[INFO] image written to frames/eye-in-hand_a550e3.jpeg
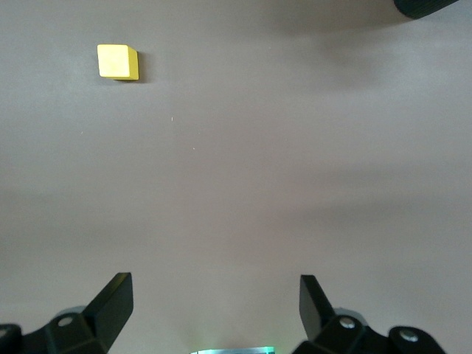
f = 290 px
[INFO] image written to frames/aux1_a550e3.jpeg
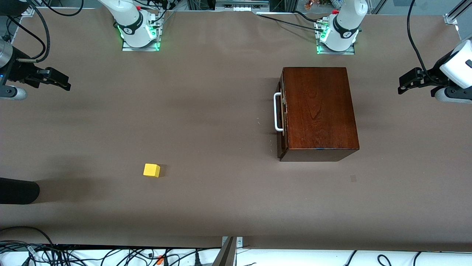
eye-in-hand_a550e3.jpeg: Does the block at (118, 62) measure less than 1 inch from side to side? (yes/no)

No.

